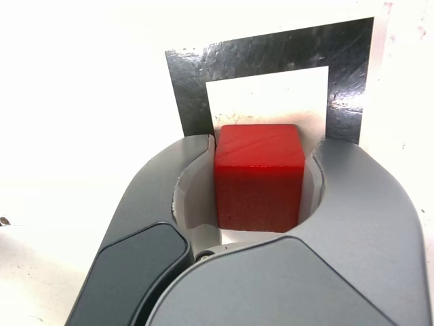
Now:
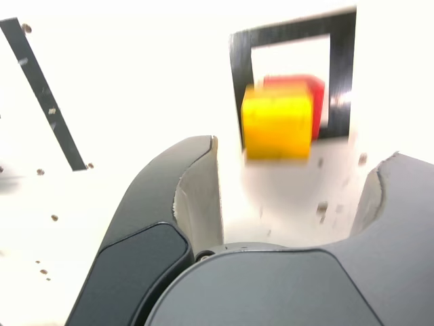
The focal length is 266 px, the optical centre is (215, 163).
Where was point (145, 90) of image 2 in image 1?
[58, 131]
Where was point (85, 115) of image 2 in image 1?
out of view
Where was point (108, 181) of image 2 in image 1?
[31, 239]
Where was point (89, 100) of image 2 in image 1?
out of view
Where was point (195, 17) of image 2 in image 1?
[115, 27]
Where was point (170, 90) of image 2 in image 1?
[93, 133]
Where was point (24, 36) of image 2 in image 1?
out of view
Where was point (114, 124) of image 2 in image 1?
[24, 173]
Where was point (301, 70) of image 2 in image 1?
[283, 111]
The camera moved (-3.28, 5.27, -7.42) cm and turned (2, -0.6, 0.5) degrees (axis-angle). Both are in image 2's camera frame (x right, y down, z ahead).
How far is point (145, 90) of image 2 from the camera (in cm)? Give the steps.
Match in image 1: (58, 131)
Lens distortion: small
Corrected for the turn = (58, 131) rotated by (-2, 0.6, -0.5) degrees = (62, 142)
Shift in x = 62 - 145 = -83 px
Pixels from centre = 62 - 215 = -153 px
Depth = (focal length * move right - pixels from centre * move ahead) / shift = (266 * (-3.28) - (-153) * (-7.42)) / (-83) = (-872.48 - 1135.26) / (-83) = -2007.74 / (-83) = 24.2 cm
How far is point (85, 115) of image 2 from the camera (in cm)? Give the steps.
Match in image 1: out of view, so can't triangulate
Depth ≈ 25.7 cm
